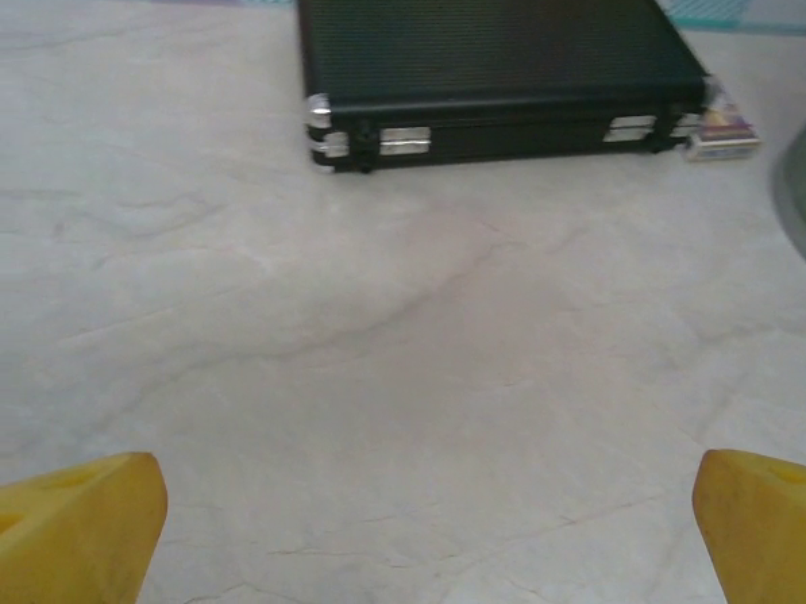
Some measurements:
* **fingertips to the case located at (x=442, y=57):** 34 centimetres.
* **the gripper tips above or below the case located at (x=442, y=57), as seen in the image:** Below.
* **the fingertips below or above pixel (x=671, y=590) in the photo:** Above.
